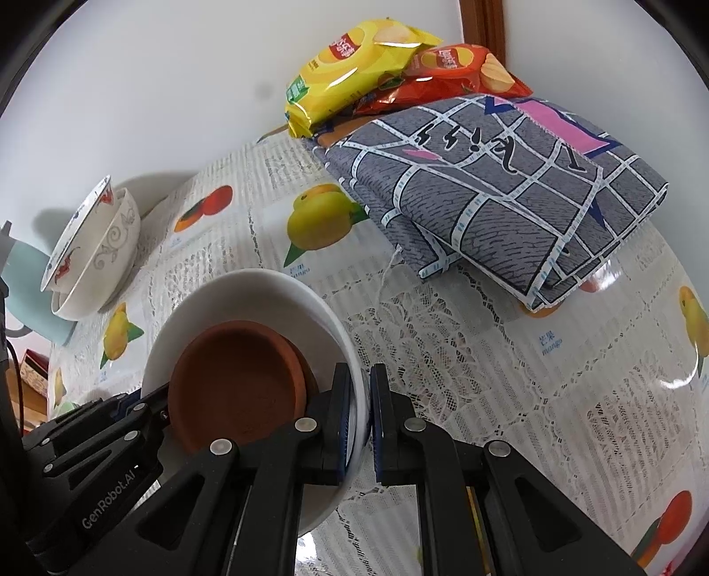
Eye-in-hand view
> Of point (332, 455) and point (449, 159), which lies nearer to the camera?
Point (332, 455)
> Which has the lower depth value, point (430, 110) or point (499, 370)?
Point (499, 370)
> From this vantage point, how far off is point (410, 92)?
22.7 centimeters
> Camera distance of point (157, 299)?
21.0 centimeters
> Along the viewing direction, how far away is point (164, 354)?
11.7 centimeters
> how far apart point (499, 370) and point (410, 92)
27.9 centimeters
